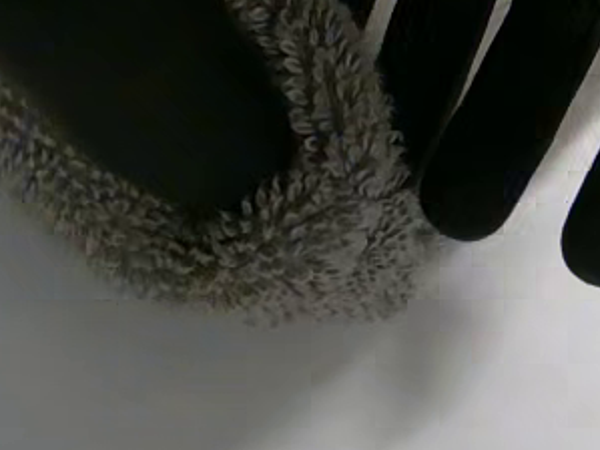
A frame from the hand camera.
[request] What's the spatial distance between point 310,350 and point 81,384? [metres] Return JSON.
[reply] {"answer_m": 0.047}
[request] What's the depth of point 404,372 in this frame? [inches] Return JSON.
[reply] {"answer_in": 6.6}
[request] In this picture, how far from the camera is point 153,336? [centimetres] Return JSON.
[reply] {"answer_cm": 13.7}
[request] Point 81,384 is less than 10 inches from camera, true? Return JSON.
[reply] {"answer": true}
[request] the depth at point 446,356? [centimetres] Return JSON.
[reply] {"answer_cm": 17.8}
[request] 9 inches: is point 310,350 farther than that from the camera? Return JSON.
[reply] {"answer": false}
